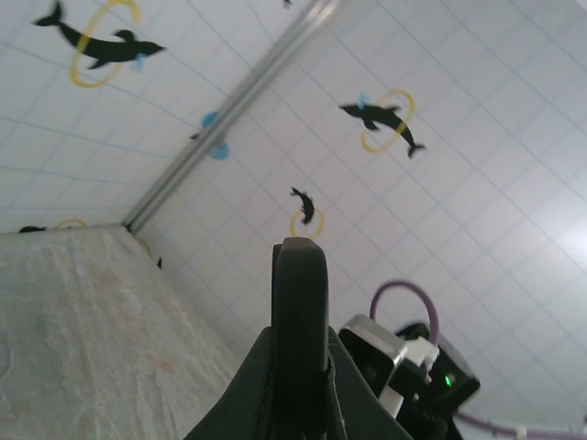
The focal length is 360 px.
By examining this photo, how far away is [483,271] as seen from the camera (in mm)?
710

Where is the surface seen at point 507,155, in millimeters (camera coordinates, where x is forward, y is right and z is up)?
(687, 415, 128)

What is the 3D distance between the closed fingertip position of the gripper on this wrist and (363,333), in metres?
0.15

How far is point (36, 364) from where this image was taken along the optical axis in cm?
43.9

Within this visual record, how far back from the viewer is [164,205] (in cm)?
84.7

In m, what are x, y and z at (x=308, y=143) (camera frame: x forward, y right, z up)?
(0.766, 0.034, 0.167)

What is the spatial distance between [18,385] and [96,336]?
0.420 ft

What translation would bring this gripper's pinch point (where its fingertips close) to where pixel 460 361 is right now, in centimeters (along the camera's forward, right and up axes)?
(21.7, 14.6, -9.0)

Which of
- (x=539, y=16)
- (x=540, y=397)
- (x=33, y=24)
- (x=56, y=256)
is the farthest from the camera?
(x=540, y=397)

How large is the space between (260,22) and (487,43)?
17.01 inches

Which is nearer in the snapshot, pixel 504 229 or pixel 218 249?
pixel 504 229

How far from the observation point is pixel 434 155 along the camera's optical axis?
715 millimetres

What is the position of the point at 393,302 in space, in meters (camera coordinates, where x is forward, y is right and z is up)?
(0.751, 0.210, -0.168)

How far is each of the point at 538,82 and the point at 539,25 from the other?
10.3 centimetres

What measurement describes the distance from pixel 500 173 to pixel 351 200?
290 millimetres

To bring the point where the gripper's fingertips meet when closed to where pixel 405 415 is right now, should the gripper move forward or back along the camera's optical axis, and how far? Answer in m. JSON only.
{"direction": "forward", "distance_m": 0.196}

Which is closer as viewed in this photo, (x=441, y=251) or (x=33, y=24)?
(x=33, y=24)

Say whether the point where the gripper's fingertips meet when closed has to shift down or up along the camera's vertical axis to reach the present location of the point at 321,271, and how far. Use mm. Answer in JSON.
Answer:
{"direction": "up", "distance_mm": 22}

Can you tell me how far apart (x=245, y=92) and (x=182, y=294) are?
0.45 meters

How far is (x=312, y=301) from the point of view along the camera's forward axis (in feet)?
0.25

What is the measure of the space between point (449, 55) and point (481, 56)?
5.9cm

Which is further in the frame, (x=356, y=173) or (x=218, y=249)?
(x=218, y=249)

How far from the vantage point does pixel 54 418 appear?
410 millimetres

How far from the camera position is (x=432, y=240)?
2.384ft

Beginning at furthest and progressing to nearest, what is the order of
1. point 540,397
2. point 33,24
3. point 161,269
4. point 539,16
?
point 161,269, point 540,397, point 539,16, point 33,24

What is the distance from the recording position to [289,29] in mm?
725

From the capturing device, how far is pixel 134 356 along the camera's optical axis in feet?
1.83
